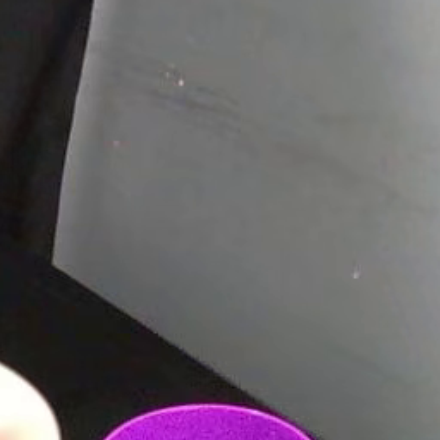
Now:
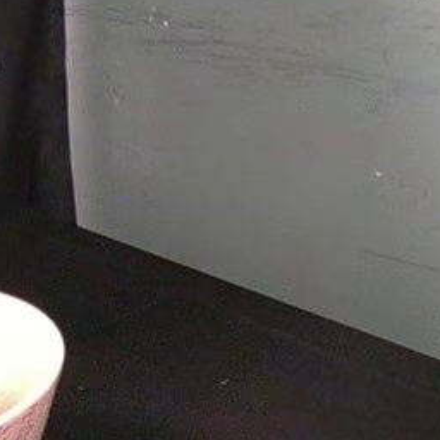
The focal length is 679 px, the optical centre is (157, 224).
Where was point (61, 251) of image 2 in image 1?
[43, 297]
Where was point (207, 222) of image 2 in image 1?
[181, 281]
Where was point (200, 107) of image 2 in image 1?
[197, 170]
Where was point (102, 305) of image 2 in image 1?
[78, 366]
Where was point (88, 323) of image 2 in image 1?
[62, 385]
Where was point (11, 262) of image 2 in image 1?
out of view
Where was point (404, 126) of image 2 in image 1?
[390, 235]
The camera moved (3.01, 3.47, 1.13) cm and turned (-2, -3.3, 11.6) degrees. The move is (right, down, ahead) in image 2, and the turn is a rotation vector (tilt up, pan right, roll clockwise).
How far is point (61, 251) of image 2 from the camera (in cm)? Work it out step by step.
Match in image 1: (43, 297)
Lens distortion: small
With the camera's turn undone = (43, 297) rotated by (2, 3.3, -11.6) degrees = (97, 290)
Shift in y = 290 - 251 = 39 px
Pixels from centre = 290 - 224 = 66 px
Depth = (focal length * move down - pixels from centre * move ahead) / shift = (679 * 3.47 - 66 * 1.13) / 39 = (2356.13 - 74.58) / 39 = 2281.55 / 39 = 58.5 cm
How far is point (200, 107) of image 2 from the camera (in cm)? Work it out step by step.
Match in image 1: (197, 170)
Lens distortion: small
With the camera's turn undone = (197, 170) rotated by (2, 3.3, -11.6) degrees = (222, 135)
Shift in y = 135 - 107 = 28 px
Pixels from centre = 135 - 224 = -89 px
Depth = (focal length * move down - pixels from centre * move ahead) / shift = (679 * 3.47 - (-89) * 1.13) / 28 = (2356.13 - (-100.57)) / 28 = 2456.7 / 28 = 87.7 cm
